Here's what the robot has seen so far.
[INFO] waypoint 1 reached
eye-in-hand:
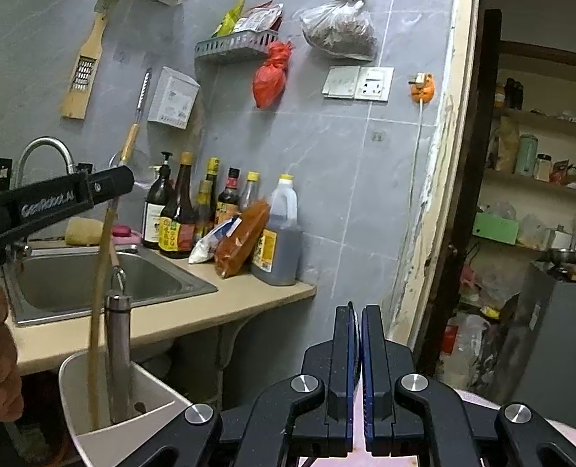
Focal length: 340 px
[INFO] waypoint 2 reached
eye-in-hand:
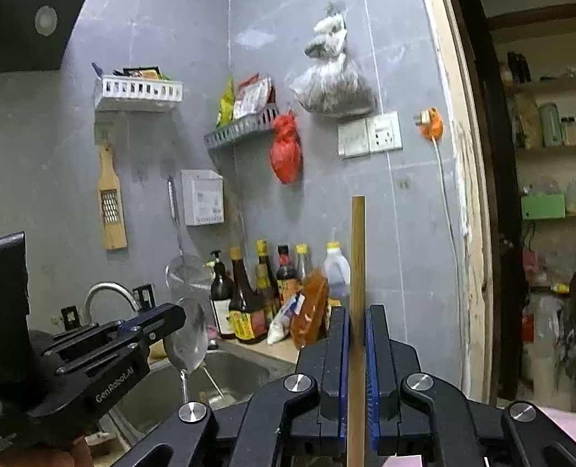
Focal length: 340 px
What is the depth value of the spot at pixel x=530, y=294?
Its depth is about 141.1 centimetres.
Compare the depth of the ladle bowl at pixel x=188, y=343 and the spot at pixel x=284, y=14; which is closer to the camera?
The ladle bowl at pixel x=188, y=343 is closer.
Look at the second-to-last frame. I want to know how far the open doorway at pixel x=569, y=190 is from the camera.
The depth is 136.8 centimetres.
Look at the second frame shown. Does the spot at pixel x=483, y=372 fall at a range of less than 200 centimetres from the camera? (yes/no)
yes
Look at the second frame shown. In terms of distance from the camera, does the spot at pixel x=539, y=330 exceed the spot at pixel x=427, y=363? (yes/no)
yes
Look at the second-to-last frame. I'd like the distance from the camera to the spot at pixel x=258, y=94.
It's 83.1 centimetres away.
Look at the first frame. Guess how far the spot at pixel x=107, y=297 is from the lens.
Maybe 18.7 centimetres.
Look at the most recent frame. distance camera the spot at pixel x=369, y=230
Estimated at 82.0 centimetres.
